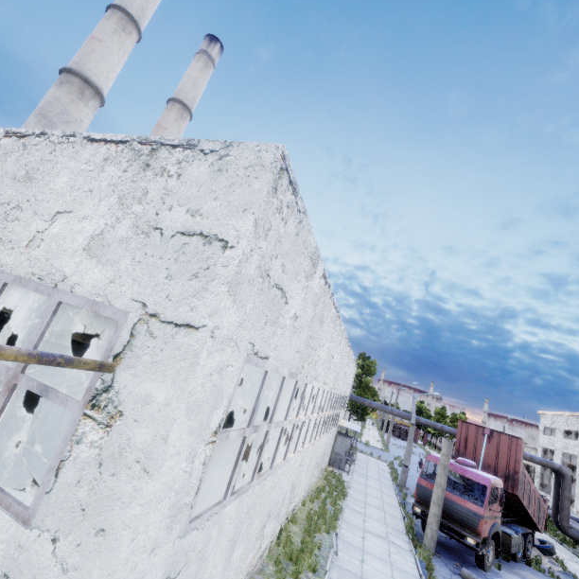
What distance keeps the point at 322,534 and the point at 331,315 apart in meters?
8.36

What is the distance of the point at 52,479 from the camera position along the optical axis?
3324mm

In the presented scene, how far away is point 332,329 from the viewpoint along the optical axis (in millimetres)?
11197

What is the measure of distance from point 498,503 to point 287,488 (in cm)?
1062

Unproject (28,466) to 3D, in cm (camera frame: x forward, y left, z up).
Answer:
(911, 796, -541)

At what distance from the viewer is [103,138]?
208 inches

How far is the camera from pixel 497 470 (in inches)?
625

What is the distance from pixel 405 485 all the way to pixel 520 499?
9632mm

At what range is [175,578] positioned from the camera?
3.98m

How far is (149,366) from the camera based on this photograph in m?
3.52

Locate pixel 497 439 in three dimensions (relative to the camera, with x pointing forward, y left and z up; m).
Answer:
(16.31, -11.09, -8.02)

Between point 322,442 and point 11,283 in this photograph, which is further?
point 322,442

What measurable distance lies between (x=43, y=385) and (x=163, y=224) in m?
2.58

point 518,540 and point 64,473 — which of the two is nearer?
point 64,473

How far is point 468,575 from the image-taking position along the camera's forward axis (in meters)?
11.6

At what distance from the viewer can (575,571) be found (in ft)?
56.6

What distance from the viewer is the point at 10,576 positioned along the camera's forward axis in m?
3.07

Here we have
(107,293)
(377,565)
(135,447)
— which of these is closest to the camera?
(135,447)

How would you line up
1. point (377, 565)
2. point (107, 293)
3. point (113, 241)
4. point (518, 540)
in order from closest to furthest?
point (107, 293)
point (113, 241)
point (377, 565)
point (518, 540)

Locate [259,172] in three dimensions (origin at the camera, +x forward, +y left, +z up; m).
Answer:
(4.13, 0.41, 1.59)

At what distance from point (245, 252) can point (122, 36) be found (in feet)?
86.0

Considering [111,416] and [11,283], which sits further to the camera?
[11,283]

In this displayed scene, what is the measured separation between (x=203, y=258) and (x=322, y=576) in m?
10.4
